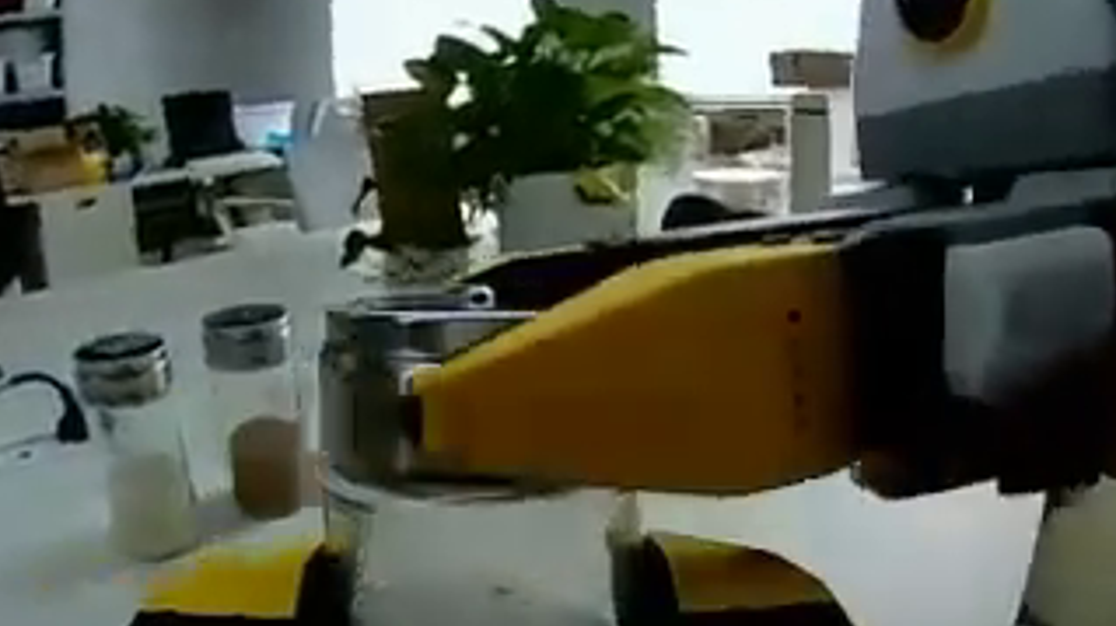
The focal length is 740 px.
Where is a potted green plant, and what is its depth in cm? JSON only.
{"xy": [558, 106], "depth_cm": 92.4}
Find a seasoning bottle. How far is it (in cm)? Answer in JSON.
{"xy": [246, 333], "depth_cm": 39.6}
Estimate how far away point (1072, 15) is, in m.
0.105
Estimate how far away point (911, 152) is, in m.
0.151
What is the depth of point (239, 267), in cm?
111.3
